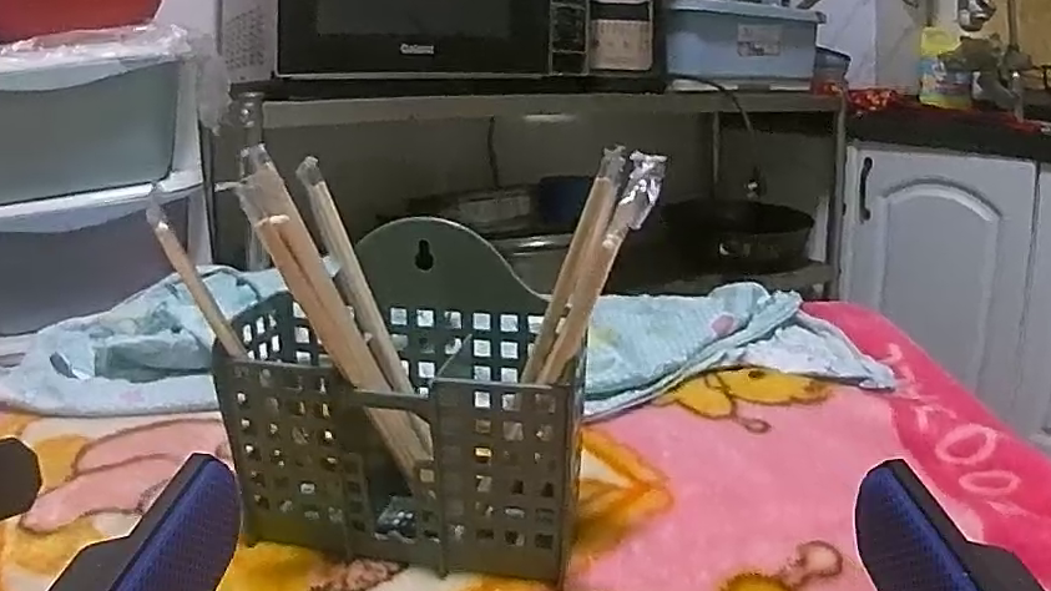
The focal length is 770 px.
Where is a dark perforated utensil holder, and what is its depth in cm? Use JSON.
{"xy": [321, 480], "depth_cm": 35.3}
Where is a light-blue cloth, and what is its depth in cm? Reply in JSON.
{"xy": [141, 357], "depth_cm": 56.0}
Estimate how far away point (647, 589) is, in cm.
33.7
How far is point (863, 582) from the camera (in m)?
0.328
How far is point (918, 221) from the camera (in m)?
1.392
